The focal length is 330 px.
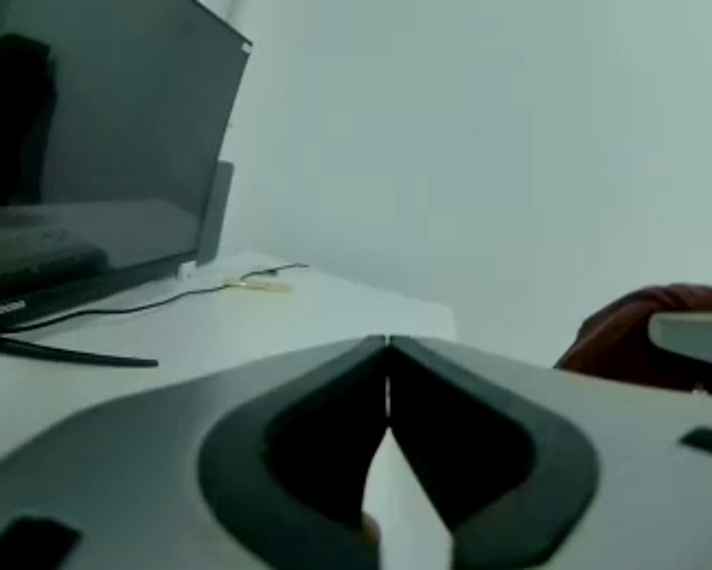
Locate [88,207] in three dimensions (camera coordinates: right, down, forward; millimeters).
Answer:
(-285, -62, 300)

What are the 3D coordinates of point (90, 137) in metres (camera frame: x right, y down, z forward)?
(-0.270, -0.126, 0.264)

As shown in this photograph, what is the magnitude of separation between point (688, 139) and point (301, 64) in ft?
3.898

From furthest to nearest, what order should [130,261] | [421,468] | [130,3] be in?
[130,261] → [130,3] → [421,468]

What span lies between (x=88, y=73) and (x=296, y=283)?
2.039ft

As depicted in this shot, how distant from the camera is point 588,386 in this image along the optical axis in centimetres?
7.2

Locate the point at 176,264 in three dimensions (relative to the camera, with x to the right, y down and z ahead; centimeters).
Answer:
(-27.3, -2.0, 48.8)

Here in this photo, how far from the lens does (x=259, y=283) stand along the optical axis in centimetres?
73.8

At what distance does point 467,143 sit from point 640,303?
0.684m

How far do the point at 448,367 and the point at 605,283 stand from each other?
3.273 feet

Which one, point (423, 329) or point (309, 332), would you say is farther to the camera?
point (423, 329)

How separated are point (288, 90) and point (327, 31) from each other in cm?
20.3

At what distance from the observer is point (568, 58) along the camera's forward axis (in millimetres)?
634

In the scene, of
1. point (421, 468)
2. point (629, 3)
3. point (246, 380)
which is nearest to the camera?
point (246, 380)

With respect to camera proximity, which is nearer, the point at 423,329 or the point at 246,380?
the point at 246,380

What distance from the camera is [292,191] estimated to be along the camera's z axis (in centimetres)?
88.2

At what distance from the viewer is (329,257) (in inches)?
36.20

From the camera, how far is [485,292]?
880 mm

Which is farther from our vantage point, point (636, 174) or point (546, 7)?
point (636, 174)

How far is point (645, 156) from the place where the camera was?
0.682 meters

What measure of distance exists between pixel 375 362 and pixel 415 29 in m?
0.905

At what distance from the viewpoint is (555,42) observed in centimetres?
62.6

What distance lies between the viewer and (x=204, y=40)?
1.071ft
